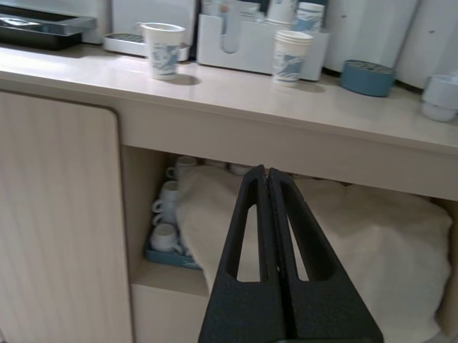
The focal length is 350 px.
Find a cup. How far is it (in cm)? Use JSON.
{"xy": [291, 41], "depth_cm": 67.6}
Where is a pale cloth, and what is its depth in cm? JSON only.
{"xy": [385, 227], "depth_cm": 82.7}
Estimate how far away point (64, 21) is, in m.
0.70
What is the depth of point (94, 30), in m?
0.78
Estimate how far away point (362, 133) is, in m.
0.57
